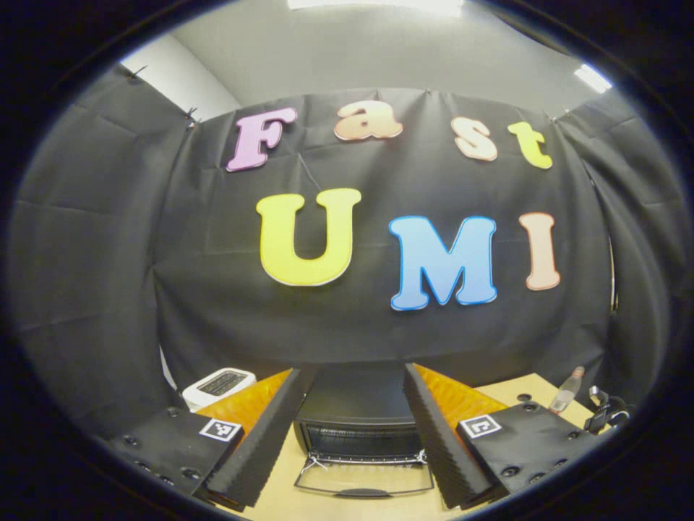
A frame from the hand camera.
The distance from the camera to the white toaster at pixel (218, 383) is 46 centimetres.
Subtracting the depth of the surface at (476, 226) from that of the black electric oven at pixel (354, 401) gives -27 centimetres.
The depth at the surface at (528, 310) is 62 centimetres.
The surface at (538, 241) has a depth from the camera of 63 centimetres.
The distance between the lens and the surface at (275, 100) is 83 centimetres.
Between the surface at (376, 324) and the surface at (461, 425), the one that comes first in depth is the surface at (461, 425).
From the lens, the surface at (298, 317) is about 70 centimetres away.
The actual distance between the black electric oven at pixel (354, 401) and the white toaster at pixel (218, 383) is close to 37 centimetres.
